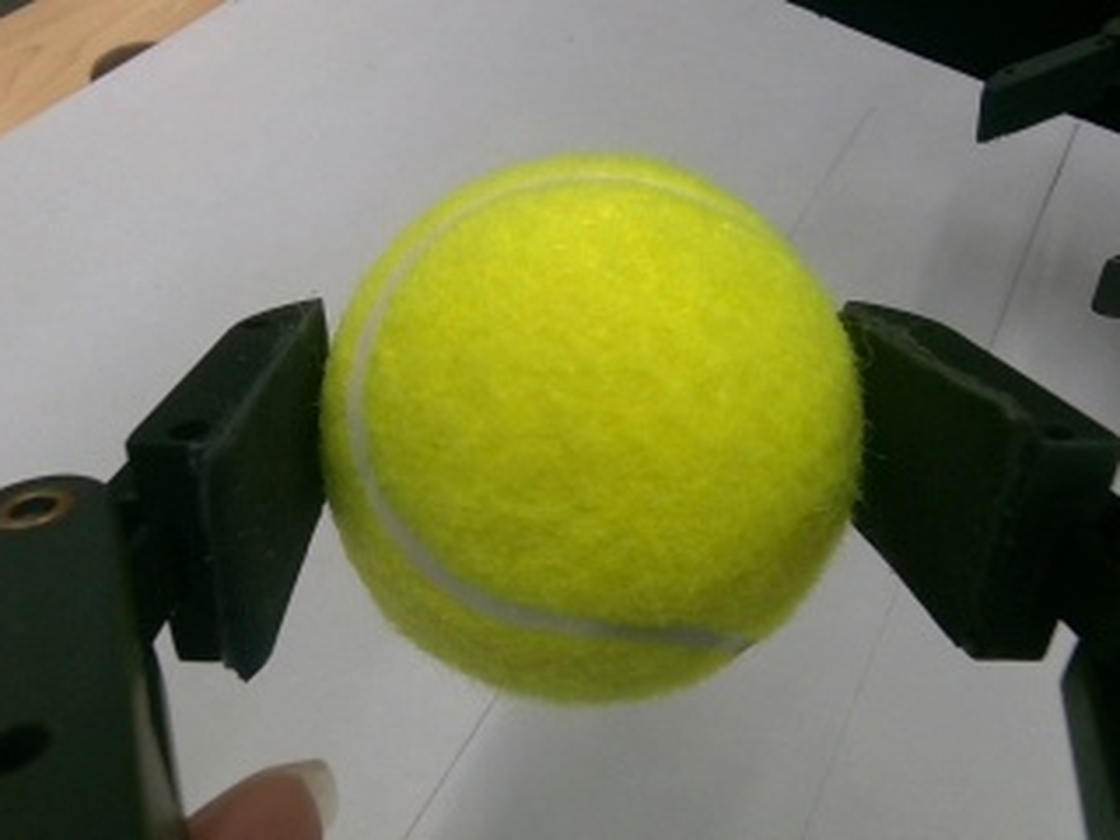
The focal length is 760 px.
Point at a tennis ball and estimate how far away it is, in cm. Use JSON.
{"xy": [589, 411], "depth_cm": 8.2}
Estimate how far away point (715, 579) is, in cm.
8.5
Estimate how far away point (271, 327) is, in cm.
10.0
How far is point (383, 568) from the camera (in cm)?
9.2
